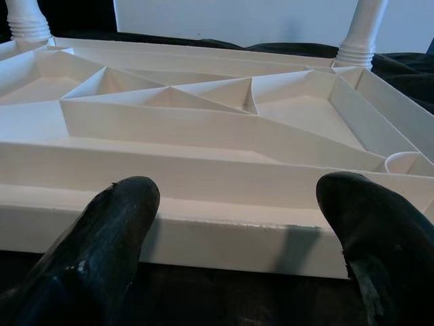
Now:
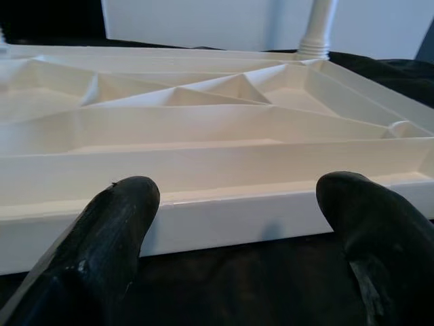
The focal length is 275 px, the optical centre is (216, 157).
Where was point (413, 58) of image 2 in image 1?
[423, 51]
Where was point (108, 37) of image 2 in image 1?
[118, 31]
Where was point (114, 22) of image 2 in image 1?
[124, 15]
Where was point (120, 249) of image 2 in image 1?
on the gripper
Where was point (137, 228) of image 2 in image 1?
on the gripper
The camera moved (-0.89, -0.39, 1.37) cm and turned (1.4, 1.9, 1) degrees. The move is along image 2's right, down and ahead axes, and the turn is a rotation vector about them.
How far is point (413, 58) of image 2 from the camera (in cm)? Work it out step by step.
In image 1: (423, 51)
Lens distortion: small
Corrected for the turn = (423, 51) rotated by (-1.4, -1.9, -1) degrees = (406, 58)
Shift in x = 406 − 413 = -7 px, too small to triangulate
Depth by eye ≈ 66.4 cm
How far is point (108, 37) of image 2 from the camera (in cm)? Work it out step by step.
In image 1: (118, 31)
Lens distortion: small
Corrected for the turn = (118, 31) rotated by (-1.4, -1.9, -1) degrees = (107, 39)
Shift in y = 39 − 37 = 2 px, too small to triangulate
Depth by eye ≈ 60.8 cm
